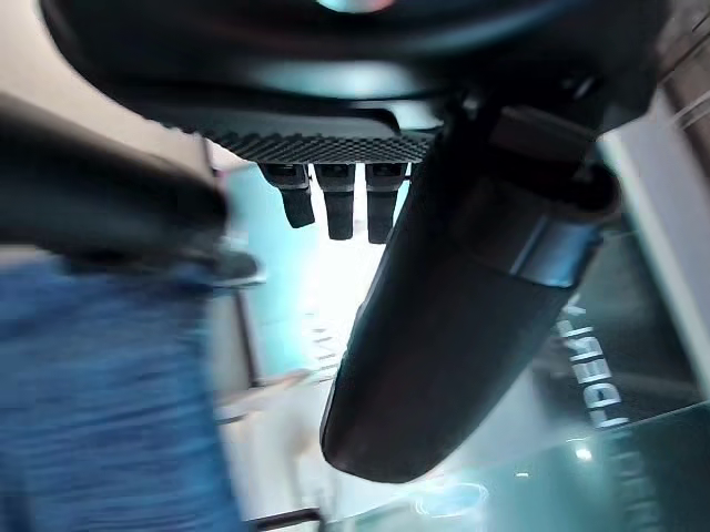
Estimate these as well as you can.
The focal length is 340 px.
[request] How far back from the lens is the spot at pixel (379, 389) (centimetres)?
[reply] approx. 9.2 cm
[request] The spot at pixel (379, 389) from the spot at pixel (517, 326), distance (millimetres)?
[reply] approx. 45 mm
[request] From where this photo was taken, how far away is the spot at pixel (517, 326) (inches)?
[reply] approx. 2.4 in
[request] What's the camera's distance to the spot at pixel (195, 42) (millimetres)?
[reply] approx. 46 mm
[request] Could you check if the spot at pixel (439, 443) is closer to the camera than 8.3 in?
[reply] yes
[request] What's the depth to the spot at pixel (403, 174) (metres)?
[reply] approx. 0.121 m
